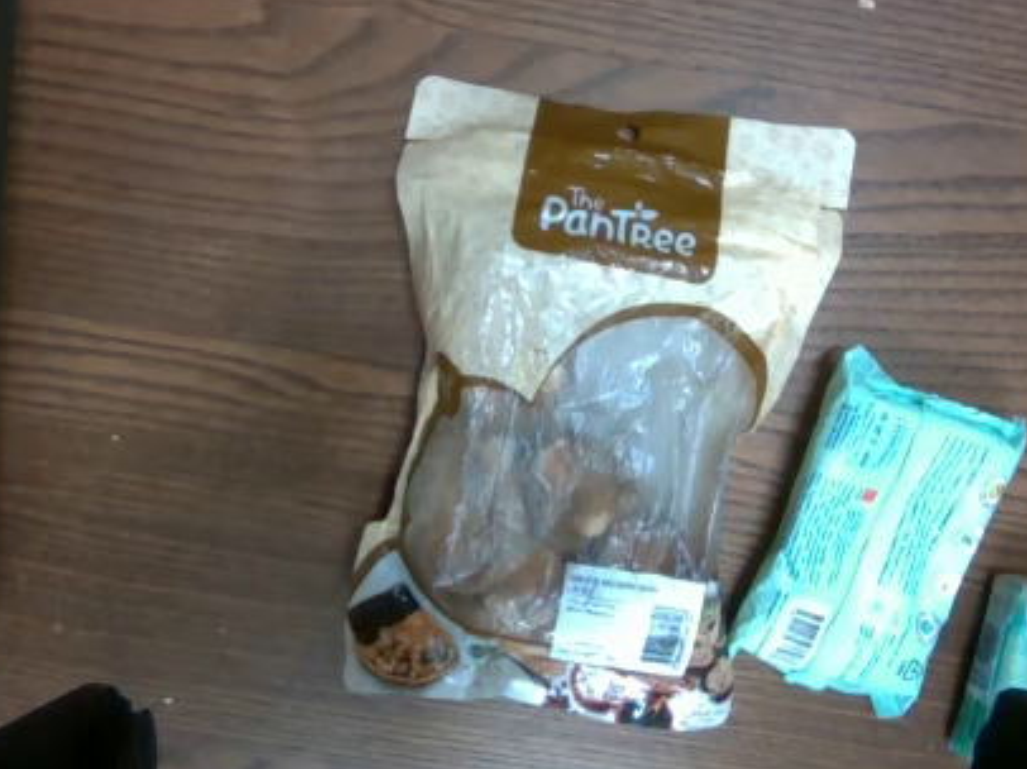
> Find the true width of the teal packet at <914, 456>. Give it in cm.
7.1
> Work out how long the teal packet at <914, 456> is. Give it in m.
0.118
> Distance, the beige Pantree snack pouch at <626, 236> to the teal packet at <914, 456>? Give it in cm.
12.9
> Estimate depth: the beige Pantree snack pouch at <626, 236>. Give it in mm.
280
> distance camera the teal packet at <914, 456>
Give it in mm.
292
